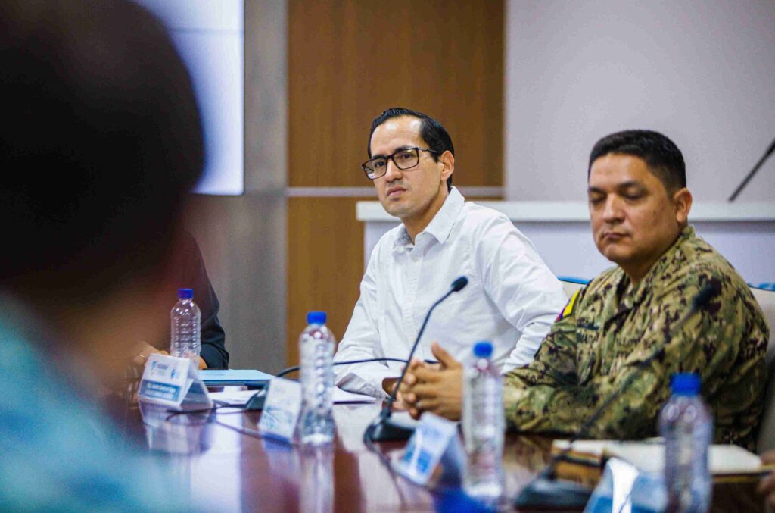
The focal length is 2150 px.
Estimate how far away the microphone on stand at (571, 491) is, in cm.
304.4
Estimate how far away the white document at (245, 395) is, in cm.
388.8
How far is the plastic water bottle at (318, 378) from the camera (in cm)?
348.7
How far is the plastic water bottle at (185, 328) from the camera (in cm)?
427.6
